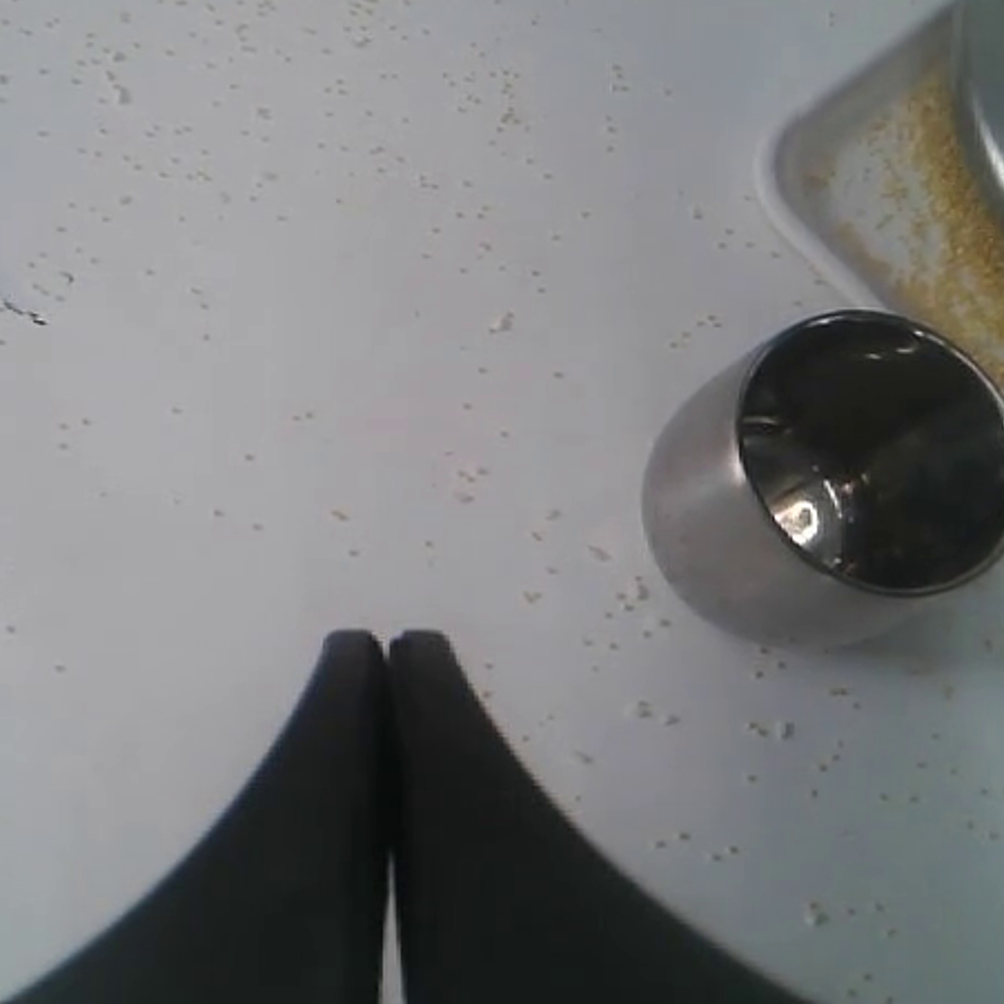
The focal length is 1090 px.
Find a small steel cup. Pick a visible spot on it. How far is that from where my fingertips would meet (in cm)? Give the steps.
Where the fingertips would meet: at (384, 712), depth ~ 12.0 cm
Small steel cup: at (840, 479), depth ~ 31.0 cm
Forward = object depth - fingertip depth = 31.0 - 12.0 = 19.0 cm
Right of the fingertips ~ 13.1 cm
Down from the fingertips ~ -1.5 cm
Distance = sqrt(forward**2 + right**2 + down**2) = sqrt(19.0**2 + 13.1**2 + (-1.5)**2) = 23.1 cm
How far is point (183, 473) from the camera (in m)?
0.319
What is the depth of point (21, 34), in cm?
36.9
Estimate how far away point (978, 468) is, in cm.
26.4
